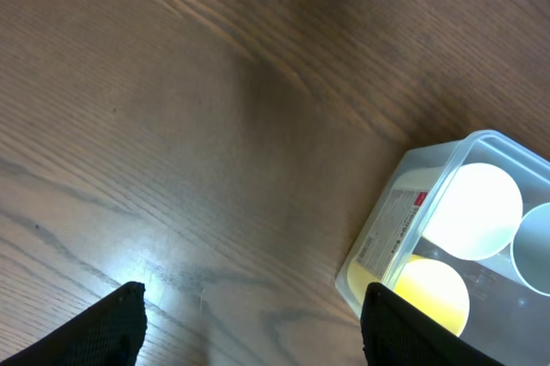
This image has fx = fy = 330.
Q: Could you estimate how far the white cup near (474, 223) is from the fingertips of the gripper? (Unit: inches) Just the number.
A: 9.3
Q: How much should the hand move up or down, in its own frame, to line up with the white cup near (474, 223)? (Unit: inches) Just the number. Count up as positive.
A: -2.7
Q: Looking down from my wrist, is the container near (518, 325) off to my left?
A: No
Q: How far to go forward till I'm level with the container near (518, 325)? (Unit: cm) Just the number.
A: 18.6
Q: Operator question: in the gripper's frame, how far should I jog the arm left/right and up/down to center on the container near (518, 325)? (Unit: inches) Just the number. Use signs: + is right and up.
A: 11.8, -9.0
